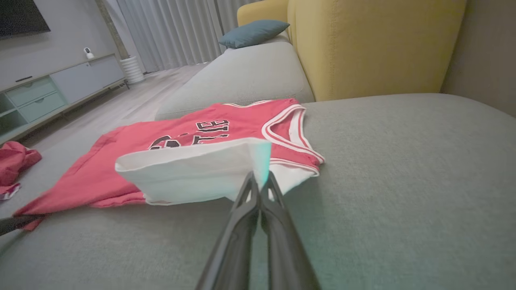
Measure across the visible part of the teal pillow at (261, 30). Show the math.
Actual size ≈ 54.0 cm
Endpoints: (222, 45), (284, 22)
Size in pixels = √((284 - 222)² + (45 - 22)²) = 66 px
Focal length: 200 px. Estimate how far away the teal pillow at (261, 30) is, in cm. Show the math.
Depth = focal length · actual size / size in pixels = 200 · 54.0 / 66 = 163.6 cm
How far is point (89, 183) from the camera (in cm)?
28.5
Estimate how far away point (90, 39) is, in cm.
264.8
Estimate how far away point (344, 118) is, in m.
0.34
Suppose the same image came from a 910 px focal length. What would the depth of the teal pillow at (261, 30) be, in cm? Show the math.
Depth = focal length · actual size / size in pixels = 910 · 54.0 / 66 = 744.5 cm
